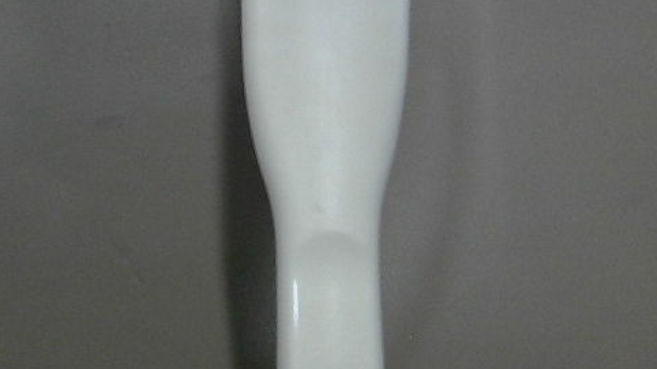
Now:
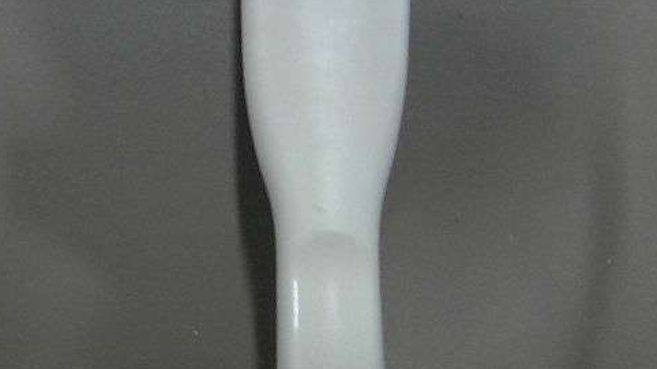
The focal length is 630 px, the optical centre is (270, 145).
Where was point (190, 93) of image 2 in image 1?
hidden
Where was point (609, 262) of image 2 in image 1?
out of view
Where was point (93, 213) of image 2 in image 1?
hidden
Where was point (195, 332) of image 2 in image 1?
hidden
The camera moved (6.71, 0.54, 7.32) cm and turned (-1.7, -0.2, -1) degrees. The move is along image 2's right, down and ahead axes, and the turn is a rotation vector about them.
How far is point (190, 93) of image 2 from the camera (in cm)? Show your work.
In image 1: hidden, so can't triangulate
Estimated depth ≈ 20.8 cm
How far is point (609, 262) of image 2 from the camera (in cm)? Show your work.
In image 1: out of view, so can't triangulate
Estimated depth ≈ 22.2 cm
